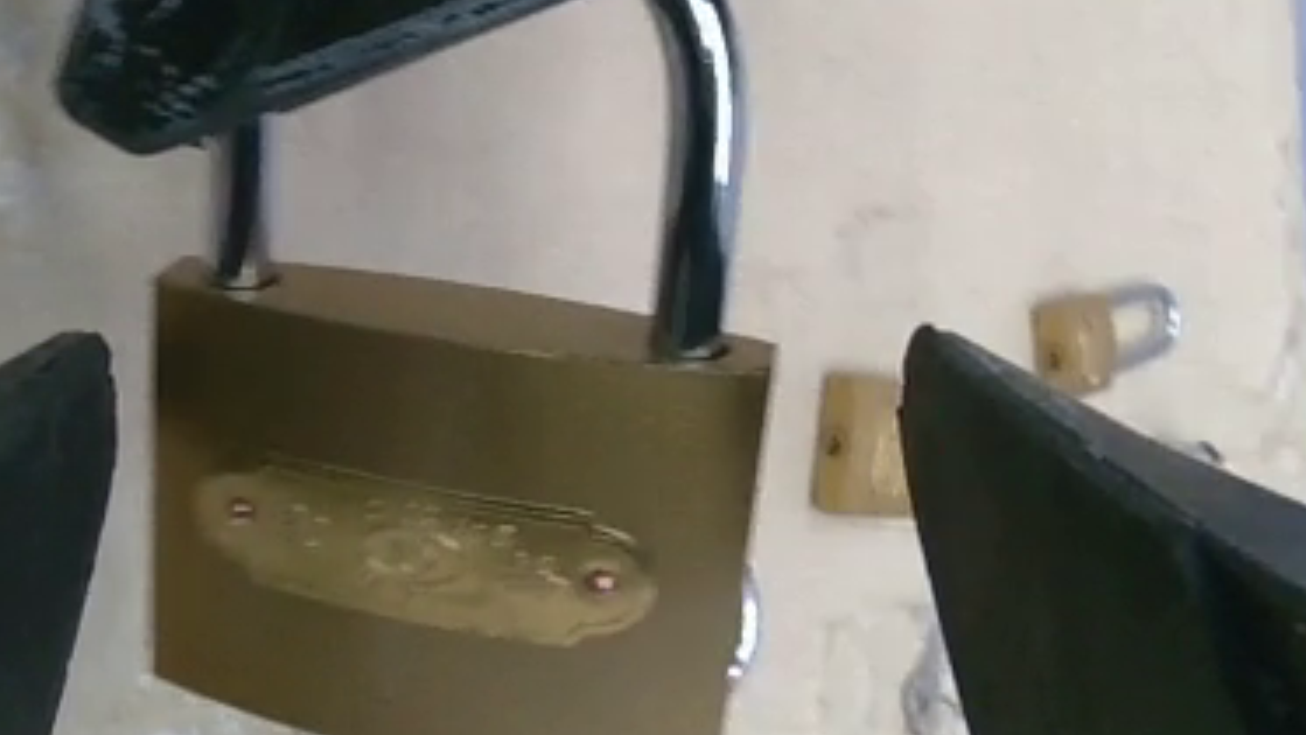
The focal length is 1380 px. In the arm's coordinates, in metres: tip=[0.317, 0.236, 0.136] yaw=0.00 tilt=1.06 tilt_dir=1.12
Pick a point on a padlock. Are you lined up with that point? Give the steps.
Padlock: pixel (456, 509)
Going straight down, the gripper lands at: (504, 362)
Gap right in the picture ~ -0.008 m
Gap up in the picture ~ -0.015 m
Picture right, in the arm's axes = (cos(yaw), sin(yaw)) = (cos(0.00), sin(0.00)) = (1.000, 0.000)
Picture up, in the arm's axes = (-sin(yaw), cos(yaw)) = (0.000, 1.000)
Move = gap right * picture right + gap up * picture up = -0.008 * (1.000, 0.000) + (-0.015) * (0.000, 1.000) = (-0.008, -0.015) m
Target = tip + move = (0.317, 0.236) + (-0.008, -0.015) = (0.309, 0.221) m
Length of the move = sqrt((-0.008)**2 + (-0.015)**2) = 0.017 m
Lined up (within 0.02 m)? 0.017 < 0.02, so yes
